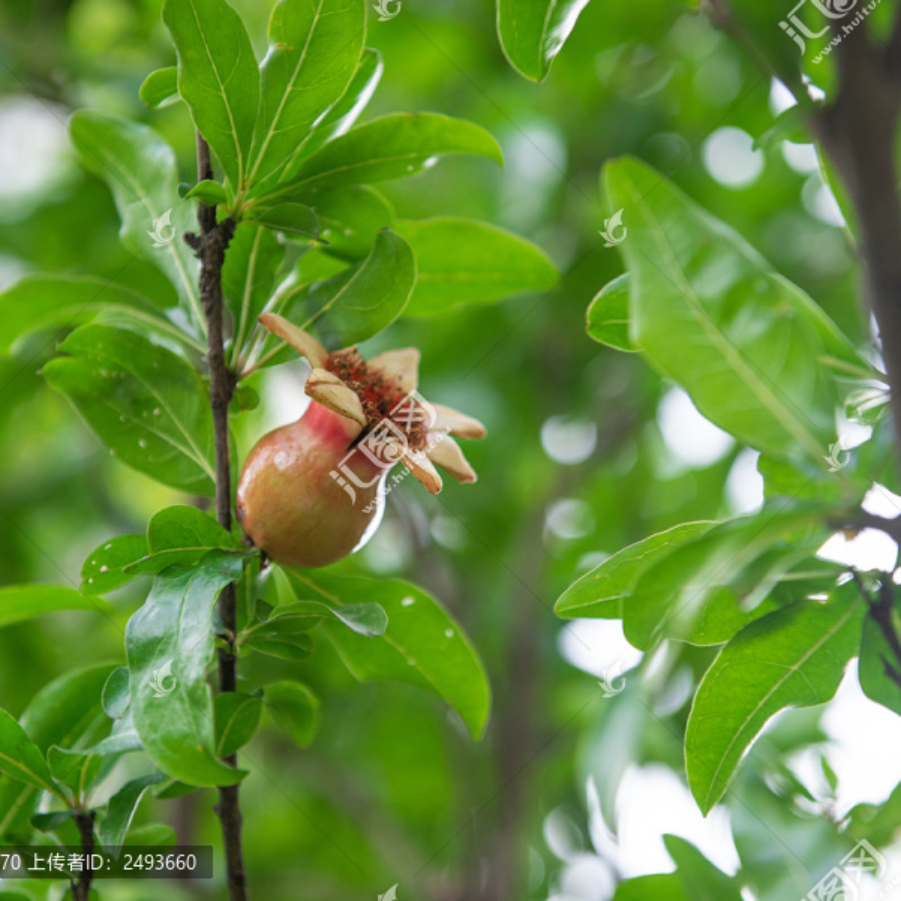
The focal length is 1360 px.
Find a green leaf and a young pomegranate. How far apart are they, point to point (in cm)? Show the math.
Green leaf: at (726, 321), depth: about 21.2 cm
Young pomegranate: at (345, 451), depth: about 27.7 cm
Gap in the image plane: about 6.5 cm
Depth gap = 27.7 - 21.2 = 6.5 cm
Distance = sqrt(gap in the image plane^2 + depth gap^2) = sqrt(6.5^2 + 6.5^2) = 9.2 cm
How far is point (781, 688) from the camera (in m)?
0.253
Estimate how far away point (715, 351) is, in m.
0.212
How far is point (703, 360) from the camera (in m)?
0.213
